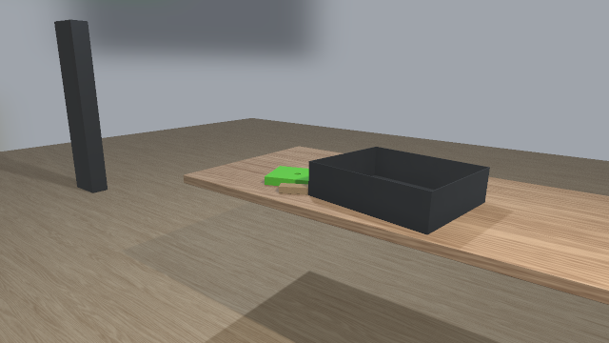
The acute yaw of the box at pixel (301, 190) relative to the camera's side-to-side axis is 7°.
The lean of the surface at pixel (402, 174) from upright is 0°.
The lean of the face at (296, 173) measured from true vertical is 90°.
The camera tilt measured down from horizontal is 15°.
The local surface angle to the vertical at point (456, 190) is 0°.
